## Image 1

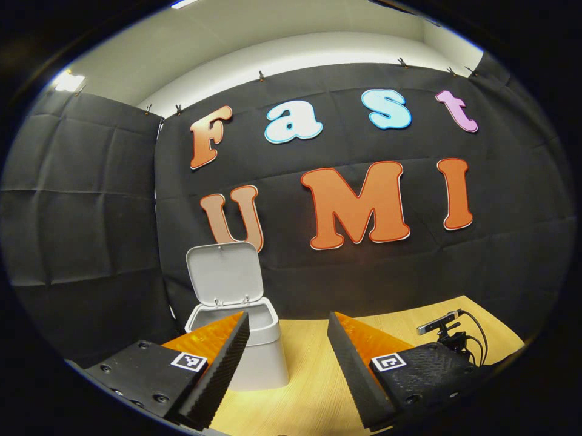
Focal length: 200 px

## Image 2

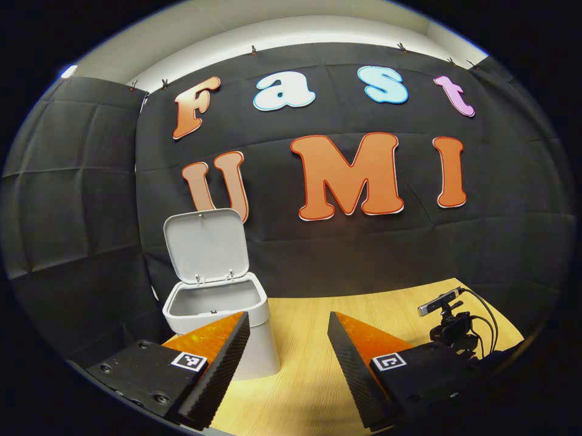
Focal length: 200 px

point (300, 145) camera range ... 25 inches
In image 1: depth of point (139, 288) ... 26 inches
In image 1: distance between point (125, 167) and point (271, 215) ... 33 inches
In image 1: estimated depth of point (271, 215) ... 30 inches
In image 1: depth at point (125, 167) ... 27 inches
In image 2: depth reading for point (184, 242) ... 17 inches
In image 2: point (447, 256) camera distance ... 24 inches
